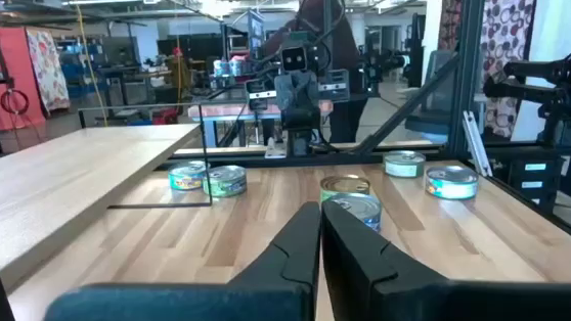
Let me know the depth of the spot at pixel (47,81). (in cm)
418.4
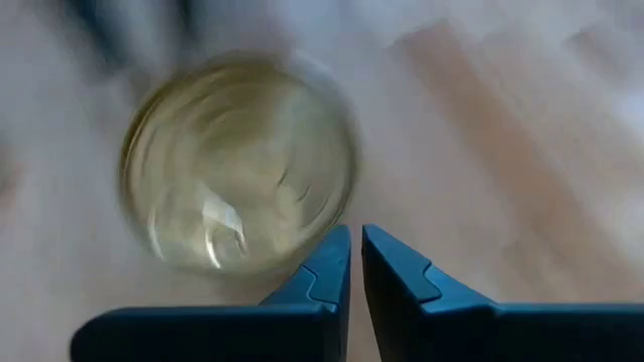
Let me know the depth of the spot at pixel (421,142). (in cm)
16.4
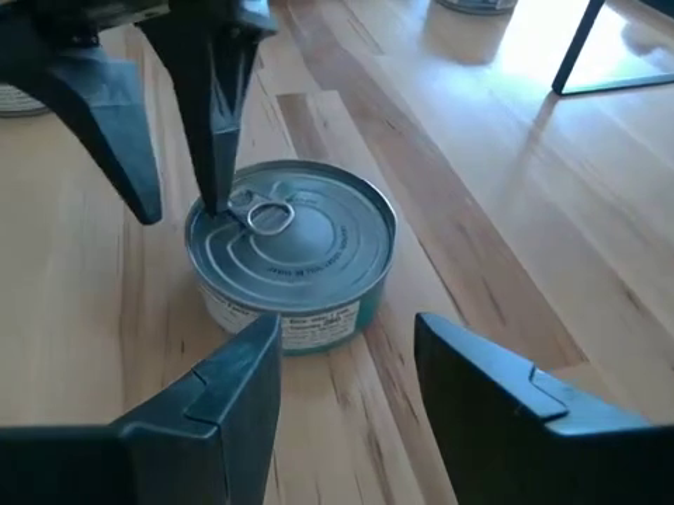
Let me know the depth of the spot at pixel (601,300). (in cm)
21.5
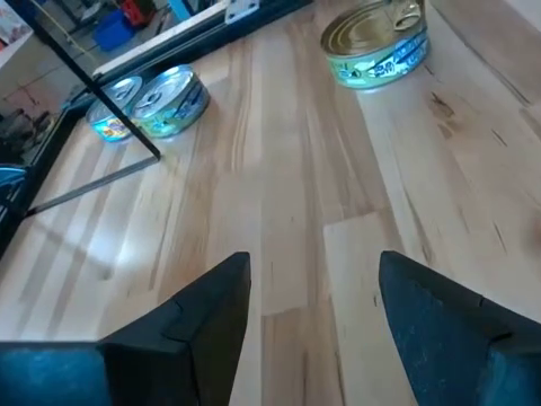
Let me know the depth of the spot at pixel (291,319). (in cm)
20.1
